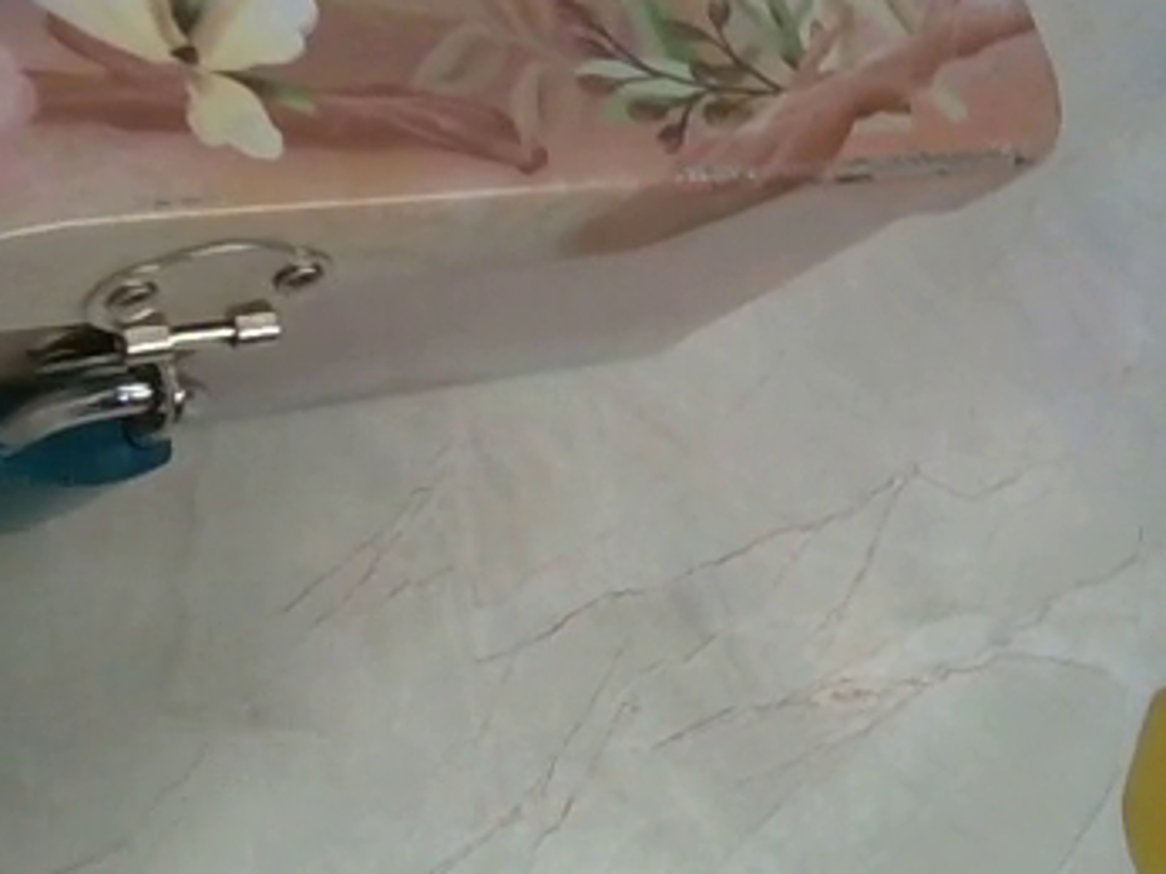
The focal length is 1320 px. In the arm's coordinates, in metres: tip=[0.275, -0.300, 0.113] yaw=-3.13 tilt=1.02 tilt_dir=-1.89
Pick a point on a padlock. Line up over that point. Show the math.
Padlock: at (35, 445)
Going straight down, the gripper lands at: (119, 844)
Gap right in the image ≈ -0.025 m
Gap up in the image ≈ 0.034 m
Image right, in the arm's axes = (cos(yaw), sin(yaw)) = (cos(-3.13), sin(-3.13)) = (-1.000, -0.012)
Image up, in the arm's axes = (-sin(yaw), cos(yaw)) = (0.012, -1.000)
Move = gap right × image right + gap up × image up = -0.025 × (-1.000, -0.012) + 0.034 × (0.012, -1.000) = (0.025, -0.034) m
Target = tip + move = (0.275, -0.300) + (0.025, -0.034) = (0.300, -0.334) m
Length of the move = √(0.025² + (-0.034)²) = 0.042 m
Lined up already (within 0.02 m)? 0.042 ≥ 0.02, so no
